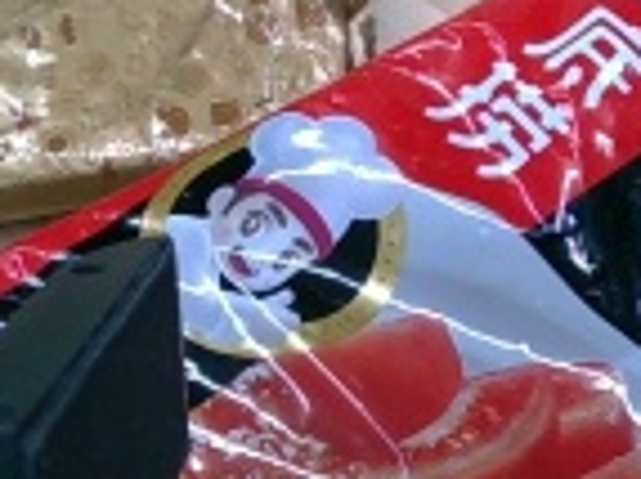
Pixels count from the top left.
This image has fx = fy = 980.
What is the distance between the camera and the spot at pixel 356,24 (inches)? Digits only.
7.2
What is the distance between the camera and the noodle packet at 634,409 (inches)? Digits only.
5.3
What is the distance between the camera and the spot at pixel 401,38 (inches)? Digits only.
8.2
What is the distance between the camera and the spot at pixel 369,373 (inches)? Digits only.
5.3
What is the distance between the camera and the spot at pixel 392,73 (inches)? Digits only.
6.2
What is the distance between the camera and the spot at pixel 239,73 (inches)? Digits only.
7.0
